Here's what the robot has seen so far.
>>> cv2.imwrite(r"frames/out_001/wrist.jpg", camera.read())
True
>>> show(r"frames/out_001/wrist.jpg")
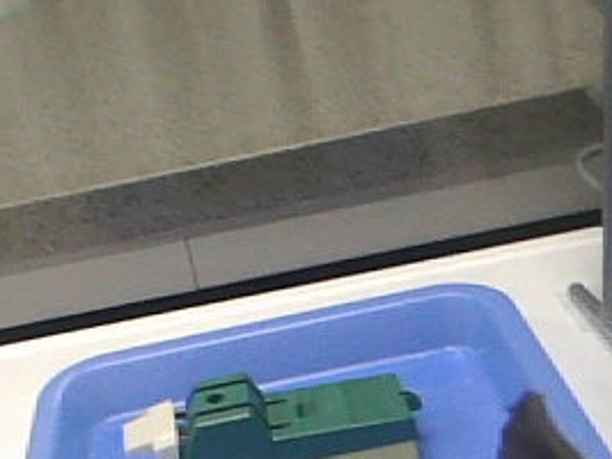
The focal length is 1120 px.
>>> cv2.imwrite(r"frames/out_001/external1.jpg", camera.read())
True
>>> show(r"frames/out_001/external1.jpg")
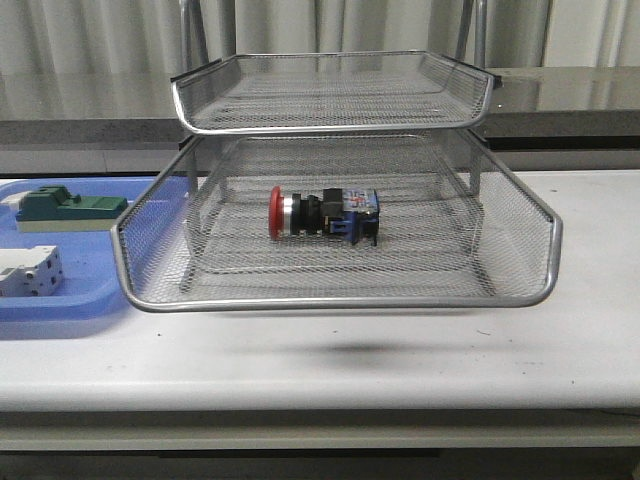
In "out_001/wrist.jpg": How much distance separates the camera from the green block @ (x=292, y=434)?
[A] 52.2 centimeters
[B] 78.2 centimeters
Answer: A
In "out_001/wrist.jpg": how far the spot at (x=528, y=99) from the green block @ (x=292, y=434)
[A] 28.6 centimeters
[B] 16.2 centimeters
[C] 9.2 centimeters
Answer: A
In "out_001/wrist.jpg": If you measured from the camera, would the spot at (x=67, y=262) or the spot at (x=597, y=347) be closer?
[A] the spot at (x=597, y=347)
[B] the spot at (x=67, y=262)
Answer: A
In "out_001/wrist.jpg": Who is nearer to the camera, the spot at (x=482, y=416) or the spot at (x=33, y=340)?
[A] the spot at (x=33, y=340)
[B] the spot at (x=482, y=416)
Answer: B
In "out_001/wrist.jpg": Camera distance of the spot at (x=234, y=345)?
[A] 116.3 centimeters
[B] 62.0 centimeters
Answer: B
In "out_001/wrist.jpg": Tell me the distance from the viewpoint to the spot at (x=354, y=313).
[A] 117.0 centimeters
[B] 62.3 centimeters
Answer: B
